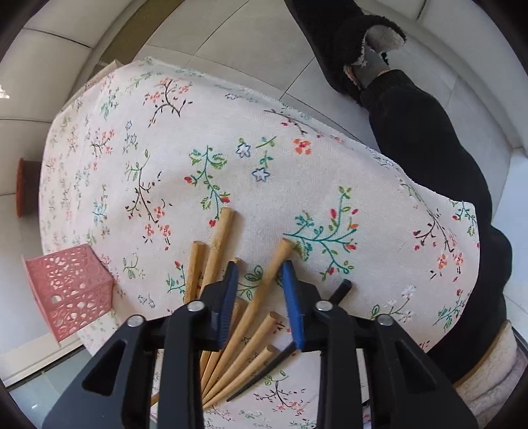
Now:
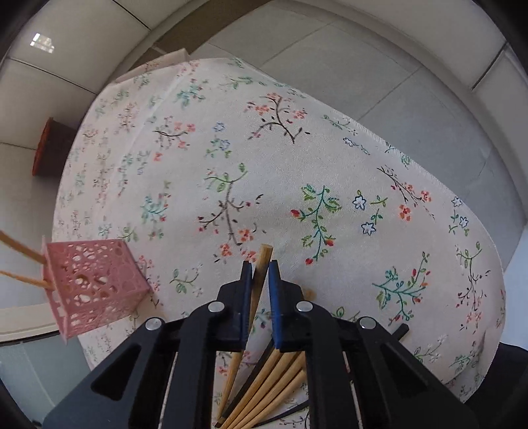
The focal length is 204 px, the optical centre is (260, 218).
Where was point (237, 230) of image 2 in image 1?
[152, 209]
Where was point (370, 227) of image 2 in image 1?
[262, 172]
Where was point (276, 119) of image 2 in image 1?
[165, 101]
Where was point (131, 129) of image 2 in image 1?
[76, 149]
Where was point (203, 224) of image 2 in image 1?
[130, 212]
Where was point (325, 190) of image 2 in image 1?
[209, 150]
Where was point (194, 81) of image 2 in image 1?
[111, 91]
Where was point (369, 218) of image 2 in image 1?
[257, 163]
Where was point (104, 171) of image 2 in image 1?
[66, 192]
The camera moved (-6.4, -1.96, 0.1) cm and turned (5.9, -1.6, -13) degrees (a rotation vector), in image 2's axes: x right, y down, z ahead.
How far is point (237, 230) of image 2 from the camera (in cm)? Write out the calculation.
Same point in image 1: (152, 209)
Lens distortion: too large to triangulate
Estimated depth ≈ 15.0 cm
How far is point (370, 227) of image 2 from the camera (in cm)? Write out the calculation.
Same point in image 1: (262, 172)
Lens distortion: too large to triangulate
Estimated depth ≈ 12.1 cm
